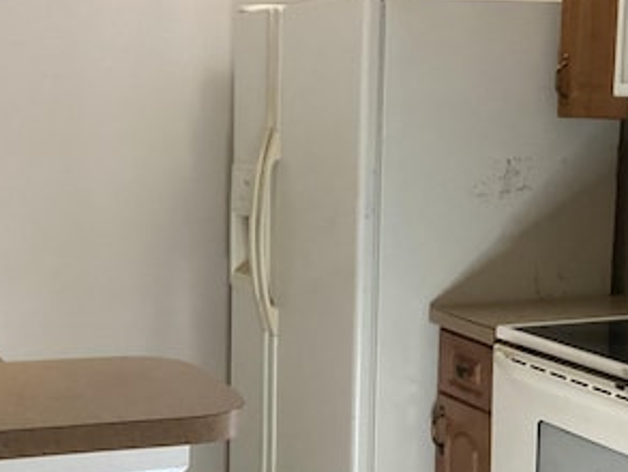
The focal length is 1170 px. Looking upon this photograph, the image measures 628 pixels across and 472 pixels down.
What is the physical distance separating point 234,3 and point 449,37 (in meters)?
0.91

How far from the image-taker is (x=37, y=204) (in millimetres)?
3343

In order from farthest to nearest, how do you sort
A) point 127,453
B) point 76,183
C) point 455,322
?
point 76,183 > point 455,322 > point 127,453

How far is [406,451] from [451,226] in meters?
0.57

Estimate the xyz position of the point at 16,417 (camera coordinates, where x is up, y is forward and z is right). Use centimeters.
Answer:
(-18, 115, -30)

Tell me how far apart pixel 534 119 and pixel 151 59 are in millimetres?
1148

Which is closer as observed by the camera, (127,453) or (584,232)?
(127,453)

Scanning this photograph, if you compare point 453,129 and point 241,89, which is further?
point 241,89

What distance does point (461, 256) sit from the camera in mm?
2936

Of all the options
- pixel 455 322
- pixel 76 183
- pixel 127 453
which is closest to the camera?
pixel 127 453

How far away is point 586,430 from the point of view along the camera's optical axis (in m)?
2.41

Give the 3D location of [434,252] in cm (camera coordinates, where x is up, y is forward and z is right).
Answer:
(-4, 291, 29)

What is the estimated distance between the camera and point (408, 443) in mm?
2932

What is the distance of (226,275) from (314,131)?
2.60 feet

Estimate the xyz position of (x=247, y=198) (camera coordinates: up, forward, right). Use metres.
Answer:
(0.11, 3.44, -0.20)

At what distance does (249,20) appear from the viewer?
3.35 m

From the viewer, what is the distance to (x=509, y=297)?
300 centimetres

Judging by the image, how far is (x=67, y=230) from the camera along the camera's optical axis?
11.1ft

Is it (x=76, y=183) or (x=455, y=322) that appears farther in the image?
(x=76, y=183)

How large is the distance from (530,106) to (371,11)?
1.57 ft

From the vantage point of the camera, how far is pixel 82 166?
3389mm

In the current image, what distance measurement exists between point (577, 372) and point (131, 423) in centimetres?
145

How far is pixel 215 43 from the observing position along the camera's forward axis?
11.6 feet
